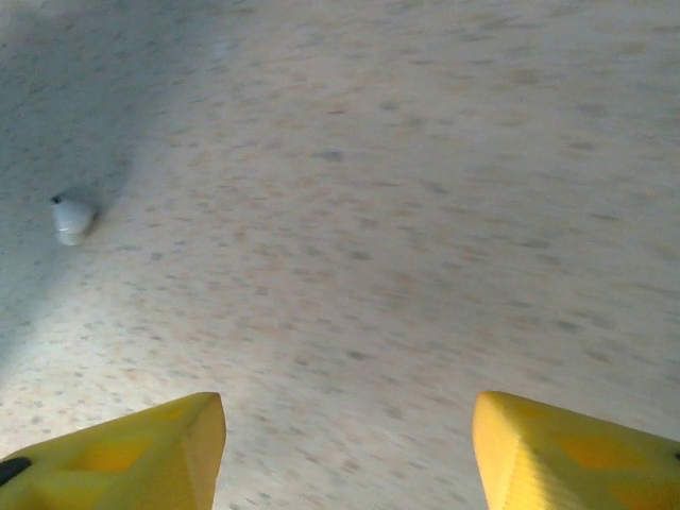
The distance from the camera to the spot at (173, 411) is 81 mm.
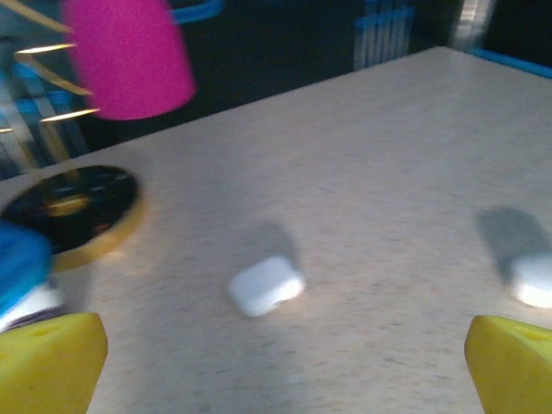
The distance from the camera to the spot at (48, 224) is 371 mm.
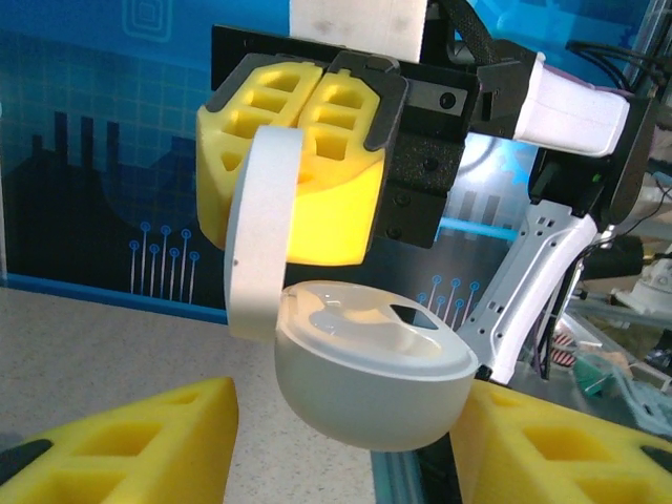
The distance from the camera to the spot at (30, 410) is 455 mm.
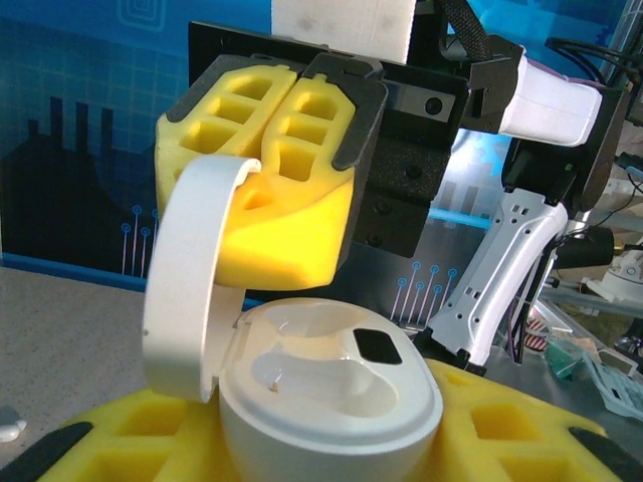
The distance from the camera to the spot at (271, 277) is 87 mm.
